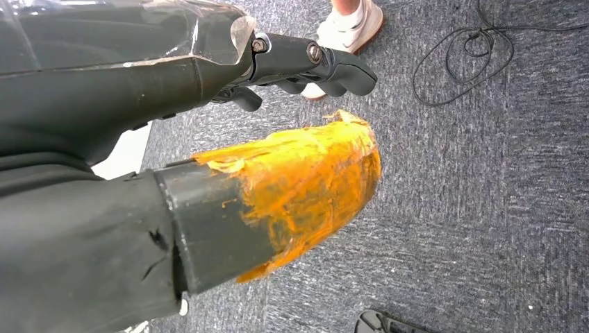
extra camera distance the point at (244, 121) compared to the point at (505, 320): 41.2 cm
the point at (499, 69) camera depth: 52.0 cm
depth reading for the point at (434, 28): 60.0 cm
straight-line distance the point at (244, 121) to the point at (435, 15): 53.6 cm
the point at (434, 28) ↔ the point at (505, 320) distance: 53.5 cm
true distance the point at (242, 300) to the point at (499, 69): 74.7 cm
